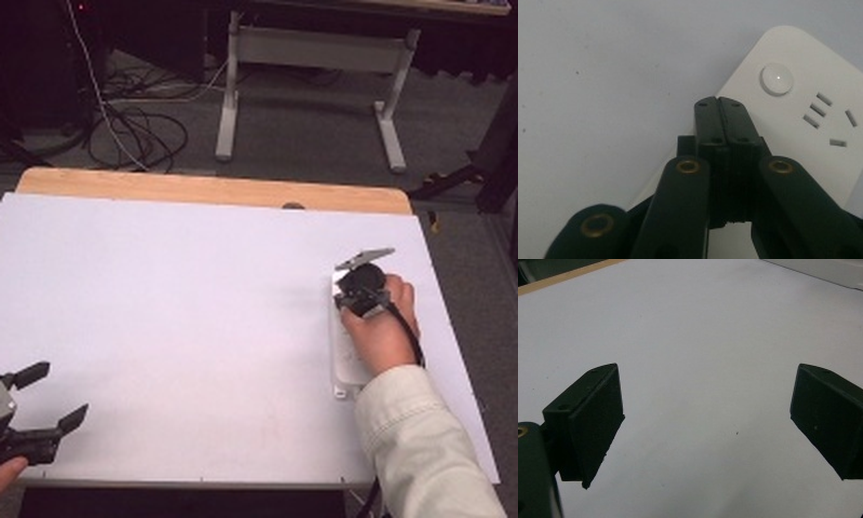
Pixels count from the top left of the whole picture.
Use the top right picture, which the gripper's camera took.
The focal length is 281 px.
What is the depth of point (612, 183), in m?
0.13
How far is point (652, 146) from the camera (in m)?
0.14
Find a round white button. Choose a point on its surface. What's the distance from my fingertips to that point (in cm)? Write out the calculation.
Where the fingertips would meet: pixel (706, 120), depth ≈ 11.2 cm
Round white button: pixel (777, 79), depth ≈ 12.2 cm
Ahead = object depth - fingertip depth = 12.2 - 11.2 = 1.0 cm
Right of the fingertips ≈ 3.1 cm
Down from the fingertips ≈ -1.7 cm
Distance = √(ahead² + right² + down²) = √(1.0² + 3.1² + (-1.7)²) = 3.7 cm
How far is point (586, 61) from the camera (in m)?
0.14
